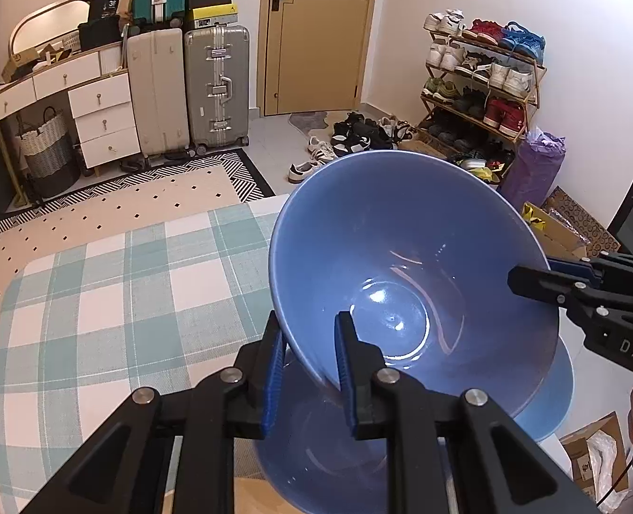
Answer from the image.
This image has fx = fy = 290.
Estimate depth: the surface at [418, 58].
1.99 metres
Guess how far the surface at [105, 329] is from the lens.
0.37 metres
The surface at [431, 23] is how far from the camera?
1.41 metres
